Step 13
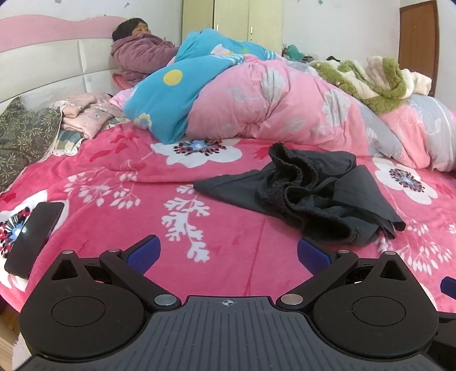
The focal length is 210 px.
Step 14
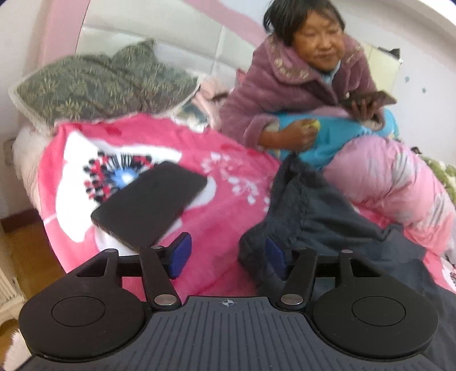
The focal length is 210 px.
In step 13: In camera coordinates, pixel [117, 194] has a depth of 0.326 m.
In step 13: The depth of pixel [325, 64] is 0.579 m.
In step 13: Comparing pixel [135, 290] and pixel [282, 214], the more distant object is pixel [282, 214].
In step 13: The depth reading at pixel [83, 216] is 0.264 m.
